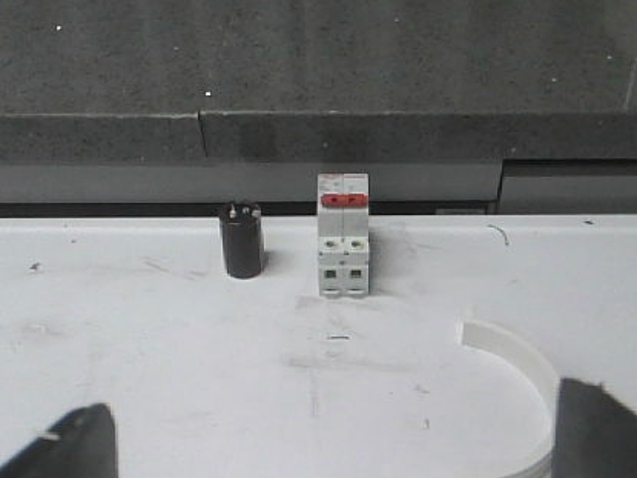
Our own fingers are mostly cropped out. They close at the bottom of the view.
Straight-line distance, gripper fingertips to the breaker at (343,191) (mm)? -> The gap is 400mm.
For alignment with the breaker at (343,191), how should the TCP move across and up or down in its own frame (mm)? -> Shift 5mm right and 71mm down.
